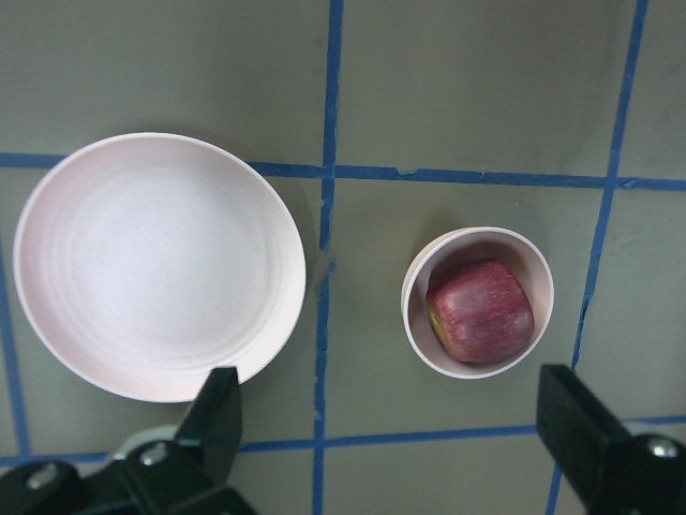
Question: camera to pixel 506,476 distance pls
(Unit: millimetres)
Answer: Roughly 494 millimetres.

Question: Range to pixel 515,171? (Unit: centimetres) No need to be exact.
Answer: Roughly 41 centimetres.

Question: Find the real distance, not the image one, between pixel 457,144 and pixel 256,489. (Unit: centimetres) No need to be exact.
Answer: Roughly 35 centimetres.

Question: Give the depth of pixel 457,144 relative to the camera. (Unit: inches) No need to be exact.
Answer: Roughly 16 inches.

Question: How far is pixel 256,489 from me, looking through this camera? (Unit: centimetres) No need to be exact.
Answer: Roughly 45 centimetres.

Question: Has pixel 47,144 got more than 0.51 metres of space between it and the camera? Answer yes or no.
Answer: No.

